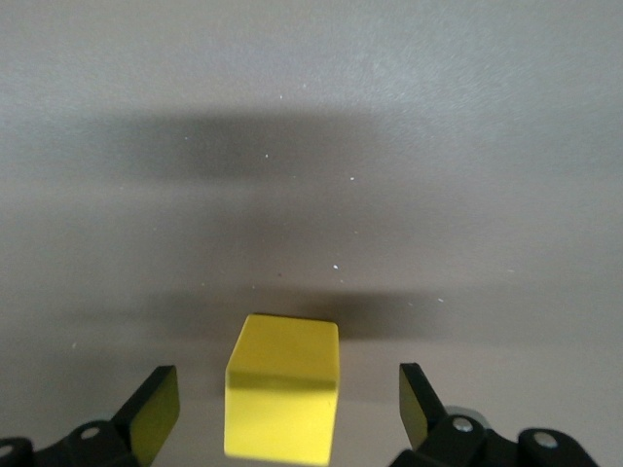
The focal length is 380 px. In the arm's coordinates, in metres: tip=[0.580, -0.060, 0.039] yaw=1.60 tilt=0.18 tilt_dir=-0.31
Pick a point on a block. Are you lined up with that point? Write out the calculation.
Block: pixel (282, 375)
Where the gripper would land: (289, 372)
Gap right in the picture ≈ -0.002 m
Gap up in the picture ≈ 0.003 m
Picture right, in the arm's axes = (cos(yaw), sin(yaw)) = (cos(1.60), sin(1.60)) = (-0.029, 1.000)
Picture up, in the arm's axes = (-sin(yaw), cos(yaw)) = (-1.000, -0.029)
Move = gap right * picture right + gap up * picture up = -0.002 * (-0.029, 1.000) + 0.003 * (-1.000, -0.029) = (-0.003, -0.002) m
Target = tip + move = (0.580, -0.060) + (-0.003, -0.002) = (0.577, -0.062) m
Distance to move = sqrt((-0.003)^2 + (-0.002)^2) = 0.004 m
Lined up (within 0.02 m)? 0.004 < 0.02, so yes
